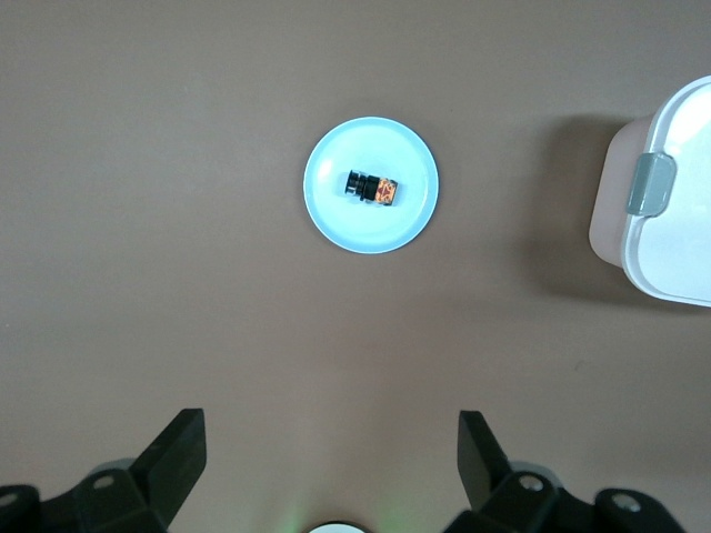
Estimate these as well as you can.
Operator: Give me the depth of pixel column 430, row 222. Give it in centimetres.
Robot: 62.0 cm
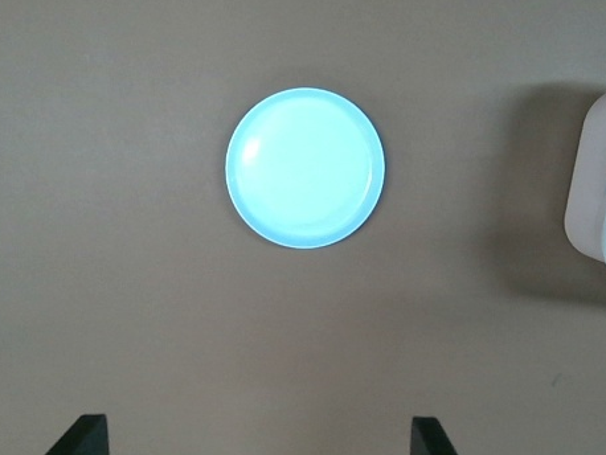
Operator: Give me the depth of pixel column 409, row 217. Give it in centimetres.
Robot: 62.7 cm
